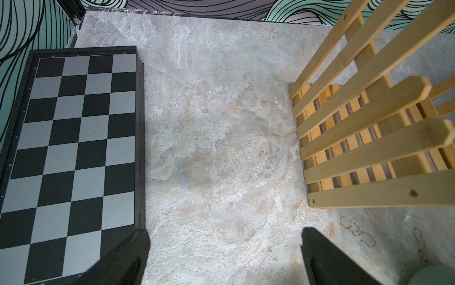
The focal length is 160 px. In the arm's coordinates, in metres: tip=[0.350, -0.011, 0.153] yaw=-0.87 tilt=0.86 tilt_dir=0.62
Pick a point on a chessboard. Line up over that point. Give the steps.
Chessboard: at (73, 188)
Spot straight below the gripper: (216, 223)
Gap right in the image ≈ -0.176 m
Gap up in the image ≈ 0.040 m
Image right, in the arm's axes = (cos(yaw), sin(yaw)) = (cos(-0.87), sin(-0.87)) = (0.645, -0.764)
Image up, in the arm's axes = (-sin(yaw), cos(yaw)) = (0.764, 0.645)
Move = gap right * image right + gap up * image up = -0.176 * (0.645, -0.764) + 0.040 * (0.764, 0.645) = (-0.083, 0.160) m
New position = tip + move = (0.350, -0.011) + (-0.083, 0.160) = (0.267, 0.149) m
Distance to move = sqrt((-0.083)^2 + 0.160^2) = 0.180 m
Lined up before moving (within 0.02 m)? 0.180 >= 0.02, so no
